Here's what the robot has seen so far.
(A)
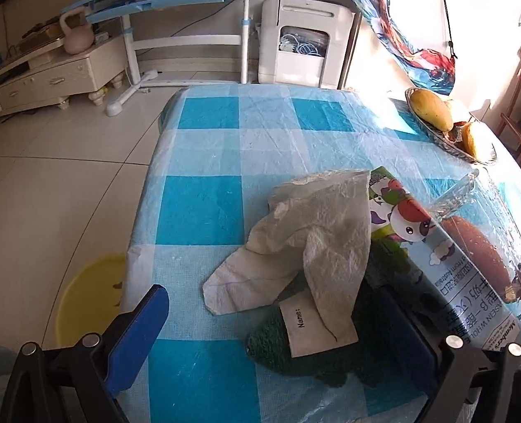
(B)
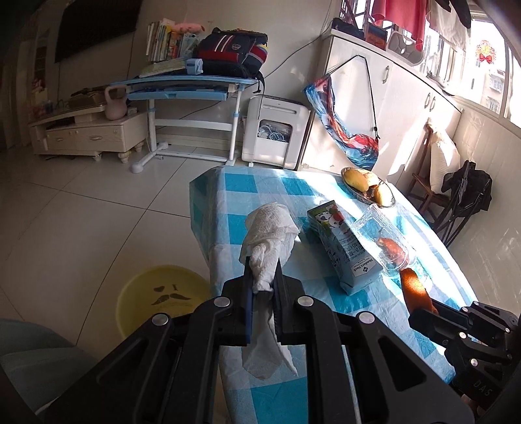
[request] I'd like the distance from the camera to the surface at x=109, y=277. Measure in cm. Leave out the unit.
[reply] 55.4
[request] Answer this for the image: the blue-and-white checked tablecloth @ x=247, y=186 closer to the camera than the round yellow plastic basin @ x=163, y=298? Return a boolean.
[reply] true
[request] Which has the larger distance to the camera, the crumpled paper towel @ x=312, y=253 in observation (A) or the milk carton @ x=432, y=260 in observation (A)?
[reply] crumpled paper towel
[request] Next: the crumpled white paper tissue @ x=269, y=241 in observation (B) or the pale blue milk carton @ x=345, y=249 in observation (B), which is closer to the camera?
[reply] crumpled white paper tissue
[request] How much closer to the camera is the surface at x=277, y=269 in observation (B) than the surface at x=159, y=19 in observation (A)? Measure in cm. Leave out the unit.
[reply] 88.0
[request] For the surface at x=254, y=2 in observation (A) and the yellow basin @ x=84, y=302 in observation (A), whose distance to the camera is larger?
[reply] surface at x=254, y=2 in observation (A)
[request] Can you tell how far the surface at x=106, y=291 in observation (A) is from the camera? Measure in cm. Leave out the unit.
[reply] 35.9
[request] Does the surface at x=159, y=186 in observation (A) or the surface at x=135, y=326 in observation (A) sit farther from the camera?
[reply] surface at x=159, y=186 in observation (A)
